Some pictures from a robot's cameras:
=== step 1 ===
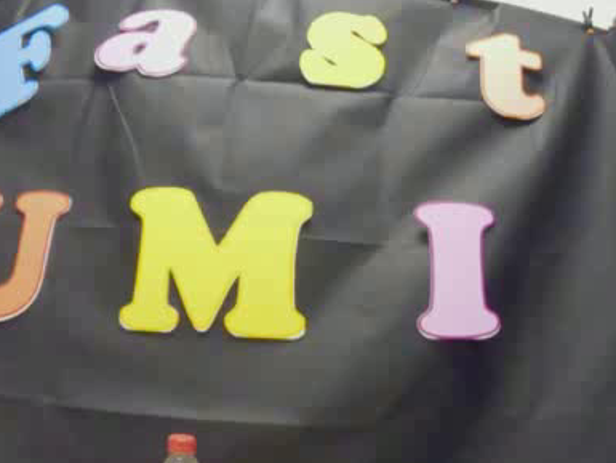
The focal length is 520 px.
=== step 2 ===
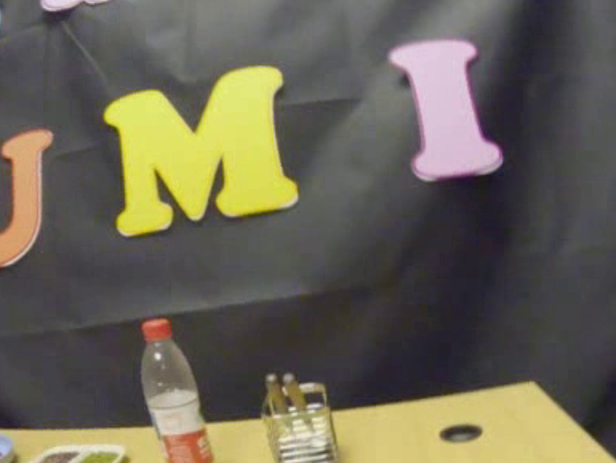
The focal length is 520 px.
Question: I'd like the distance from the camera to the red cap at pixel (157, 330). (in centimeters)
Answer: ~55.2 cm.

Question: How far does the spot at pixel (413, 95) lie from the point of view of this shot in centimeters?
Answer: ~91.5 cm.

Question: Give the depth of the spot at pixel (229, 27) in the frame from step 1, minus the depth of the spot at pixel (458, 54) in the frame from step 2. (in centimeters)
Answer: 23.4 cm.

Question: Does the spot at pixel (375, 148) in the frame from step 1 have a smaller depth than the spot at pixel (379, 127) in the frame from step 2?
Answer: No.

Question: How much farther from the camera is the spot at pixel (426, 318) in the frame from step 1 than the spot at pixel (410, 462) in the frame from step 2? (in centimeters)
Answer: 42.9 cm.

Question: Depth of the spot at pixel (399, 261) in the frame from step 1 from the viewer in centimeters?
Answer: ~97.6 cm.

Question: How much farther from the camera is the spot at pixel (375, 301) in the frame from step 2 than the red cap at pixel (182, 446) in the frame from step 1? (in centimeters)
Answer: 37.9 cm.

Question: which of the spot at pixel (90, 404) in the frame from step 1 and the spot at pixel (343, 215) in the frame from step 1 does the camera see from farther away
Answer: The spot at pixel (343, 215) in the frame from step 1.

